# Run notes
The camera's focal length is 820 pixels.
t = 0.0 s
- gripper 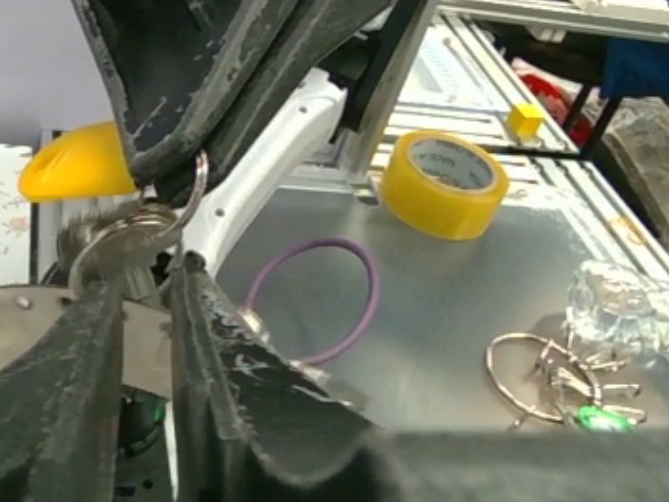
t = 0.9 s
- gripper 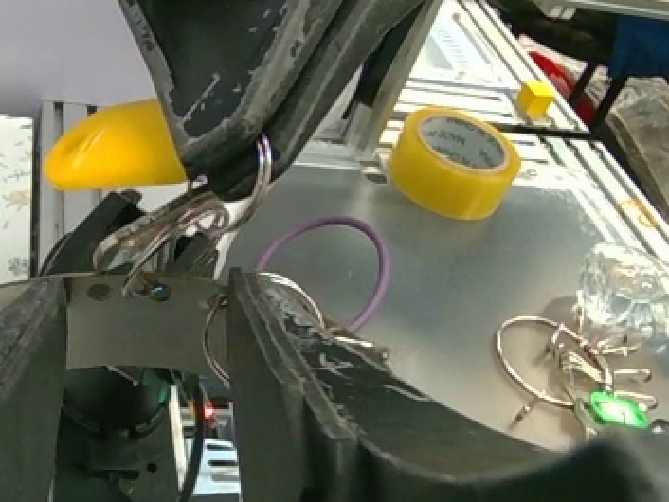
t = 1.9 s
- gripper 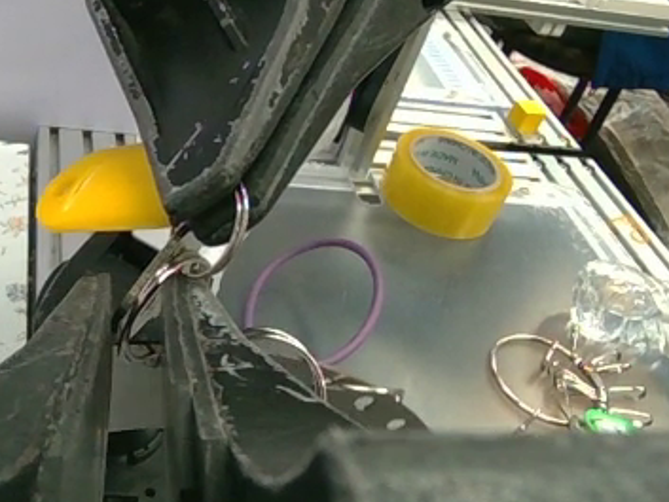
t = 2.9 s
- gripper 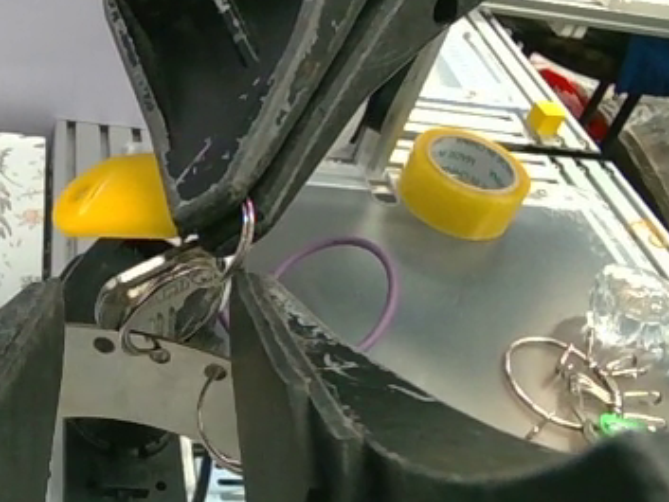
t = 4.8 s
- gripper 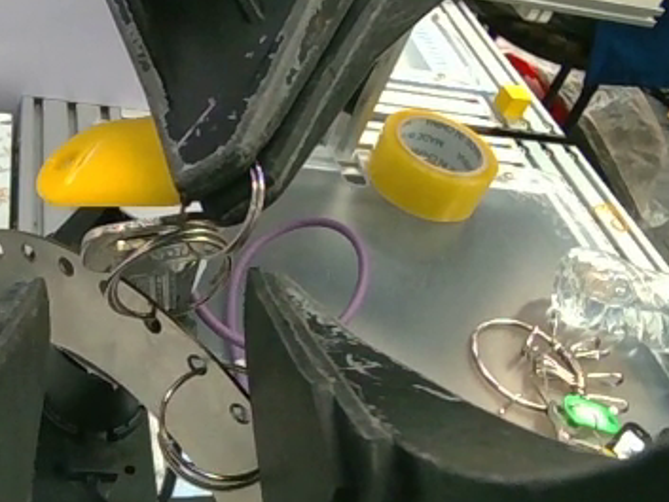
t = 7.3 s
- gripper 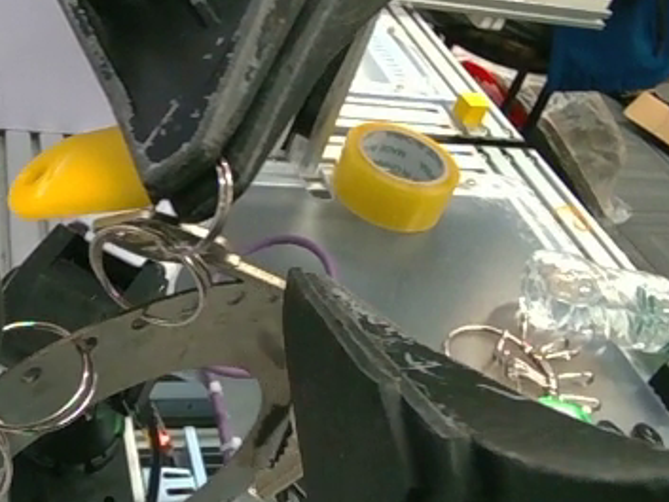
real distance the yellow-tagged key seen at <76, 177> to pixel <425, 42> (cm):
99.2
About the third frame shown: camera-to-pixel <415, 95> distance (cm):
94.1
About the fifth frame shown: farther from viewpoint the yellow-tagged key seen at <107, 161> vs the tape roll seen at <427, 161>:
tape roll
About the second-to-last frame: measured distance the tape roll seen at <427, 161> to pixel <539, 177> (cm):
16.6
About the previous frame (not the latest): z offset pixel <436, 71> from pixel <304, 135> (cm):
83.5
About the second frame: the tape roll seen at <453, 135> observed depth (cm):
77.7
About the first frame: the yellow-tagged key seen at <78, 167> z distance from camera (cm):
15.8
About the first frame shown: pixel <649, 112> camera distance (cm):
238.4
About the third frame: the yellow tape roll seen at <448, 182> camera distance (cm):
77.4
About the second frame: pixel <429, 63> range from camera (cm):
96.4
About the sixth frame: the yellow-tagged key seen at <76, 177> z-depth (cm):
15.0
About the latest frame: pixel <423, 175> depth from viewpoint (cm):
76.8
